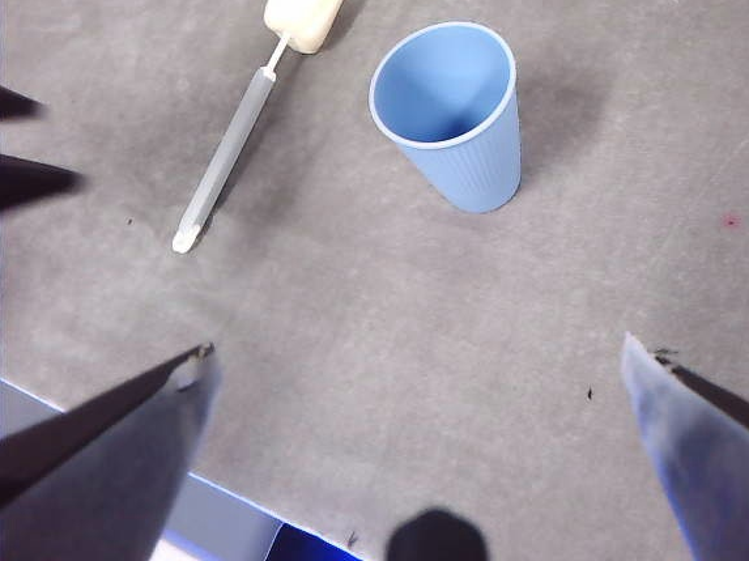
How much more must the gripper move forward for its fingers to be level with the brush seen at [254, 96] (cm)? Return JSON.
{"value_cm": 37.7}
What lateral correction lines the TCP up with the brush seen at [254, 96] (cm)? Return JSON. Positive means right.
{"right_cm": -14.0}
